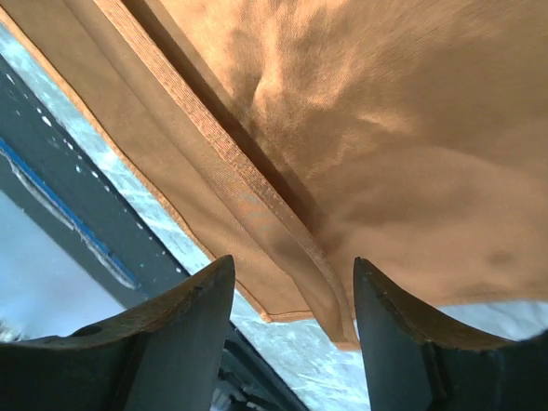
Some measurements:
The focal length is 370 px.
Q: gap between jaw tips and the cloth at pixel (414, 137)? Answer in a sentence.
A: The straight-line distance between the gripper tips and the cloth is 6.9 centimeters.
